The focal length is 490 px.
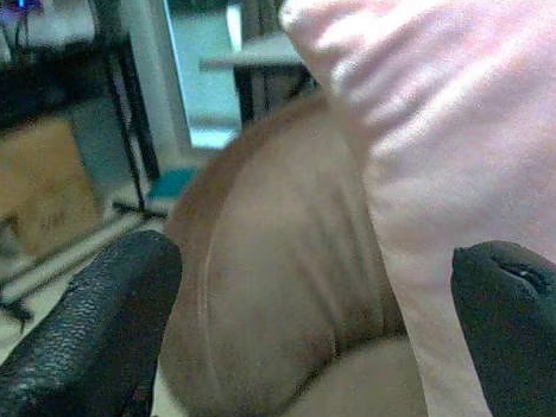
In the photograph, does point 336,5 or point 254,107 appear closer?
point 336,5

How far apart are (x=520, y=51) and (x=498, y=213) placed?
0.213ft

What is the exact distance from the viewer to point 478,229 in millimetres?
213

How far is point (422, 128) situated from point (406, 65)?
0.088 ft

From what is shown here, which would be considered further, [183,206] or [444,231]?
[183,206]

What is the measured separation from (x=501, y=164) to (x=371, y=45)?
73mm

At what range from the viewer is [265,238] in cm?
59.3

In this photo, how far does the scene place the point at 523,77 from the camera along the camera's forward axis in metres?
0.185

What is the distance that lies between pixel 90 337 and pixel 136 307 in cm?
1.1

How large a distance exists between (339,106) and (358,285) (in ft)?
1.588

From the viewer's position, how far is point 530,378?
0.076 metres

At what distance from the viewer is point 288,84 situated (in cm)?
105.4

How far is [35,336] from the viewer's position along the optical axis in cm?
6.5

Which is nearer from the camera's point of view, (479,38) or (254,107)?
(479,38)

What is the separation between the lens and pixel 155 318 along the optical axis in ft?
0.279

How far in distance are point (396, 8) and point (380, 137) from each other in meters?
0.054

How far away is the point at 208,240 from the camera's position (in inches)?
22.08

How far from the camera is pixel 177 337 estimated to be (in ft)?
1.804

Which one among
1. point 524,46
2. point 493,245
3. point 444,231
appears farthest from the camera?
point 444,231

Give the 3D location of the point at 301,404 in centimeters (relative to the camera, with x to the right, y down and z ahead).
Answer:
(3.0, 24.9, 60.6)

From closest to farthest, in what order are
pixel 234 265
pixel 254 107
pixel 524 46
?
pixel 524 46
pixel 234 265
pixel 254 107

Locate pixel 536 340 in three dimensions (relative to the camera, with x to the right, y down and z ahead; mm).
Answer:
(40, 20, 74)

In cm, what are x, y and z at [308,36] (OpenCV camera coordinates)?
(1.4, -7.7, 21.9)
